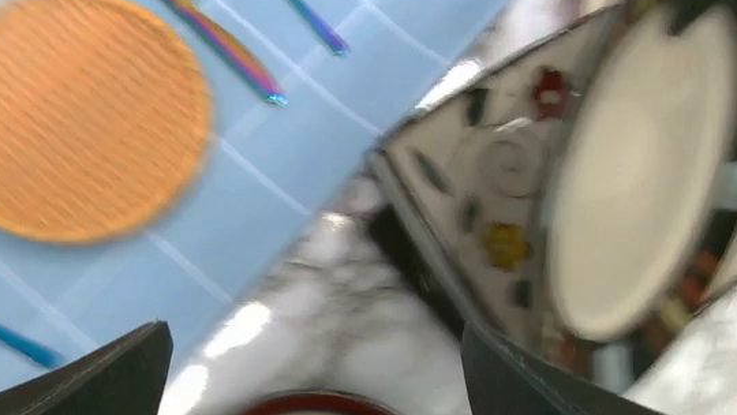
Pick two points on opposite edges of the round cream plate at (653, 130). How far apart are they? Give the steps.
Actual size ≈ 13.8 cm
Edge pixels: (589, 338), (683, 34)
Size in pixels = √((683 - 589)² + (338 - 34)²) = 318 px
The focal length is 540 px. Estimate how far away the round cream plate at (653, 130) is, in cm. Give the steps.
Depth = focal length × actual size / size in pixels = 540 × 13.8 / 318 = 23.4 cm
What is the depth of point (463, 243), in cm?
34.1
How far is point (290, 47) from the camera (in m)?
0.403
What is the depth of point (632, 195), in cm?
25.7
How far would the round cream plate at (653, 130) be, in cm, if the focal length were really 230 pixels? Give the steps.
Depth = focal length × actual size / size in pixels = 230 × 13.8 / 318 = 10.0 cm
